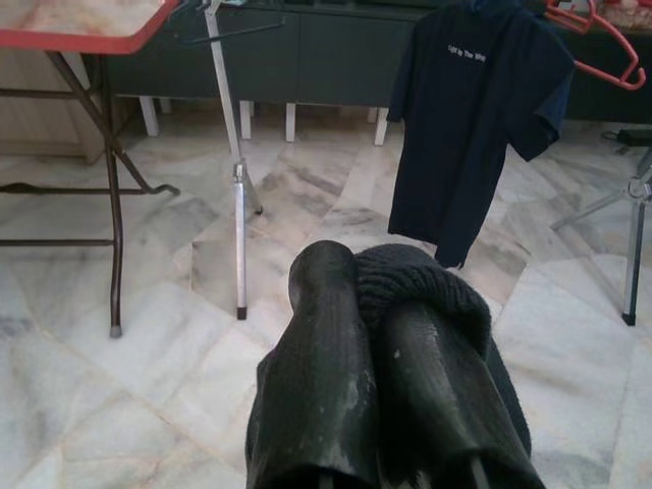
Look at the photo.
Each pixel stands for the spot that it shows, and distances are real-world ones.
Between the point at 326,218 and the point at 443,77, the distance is 61.5 cm.
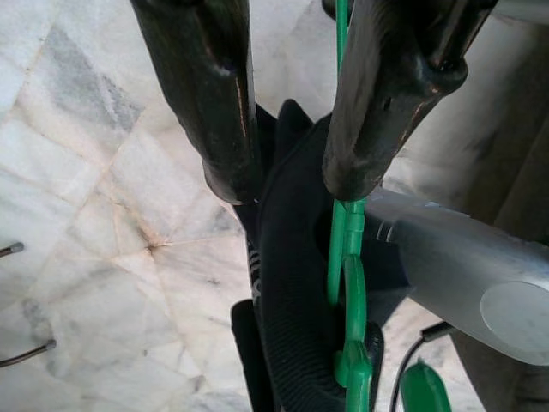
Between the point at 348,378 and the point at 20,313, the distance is 131.1 cm.
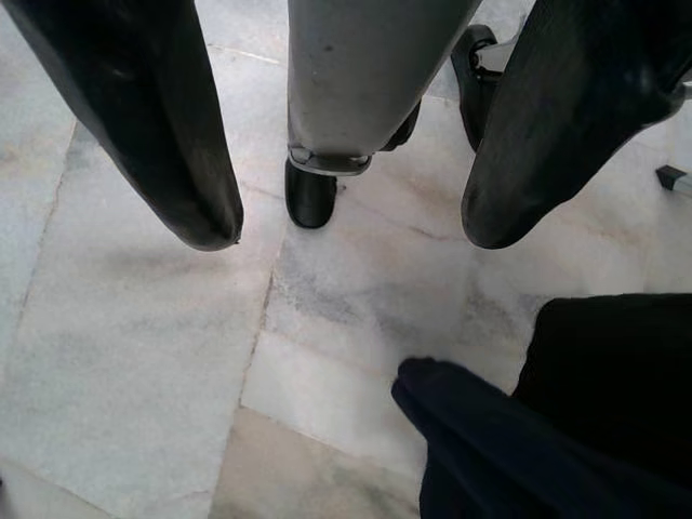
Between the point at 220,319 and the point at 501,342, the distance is 39.5 cm.
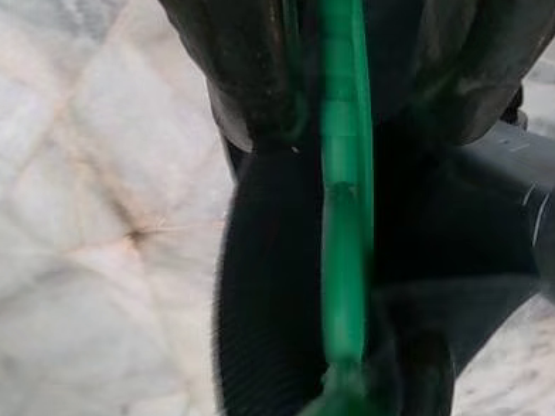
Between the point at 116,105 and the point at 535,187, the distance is 71.1 cm.
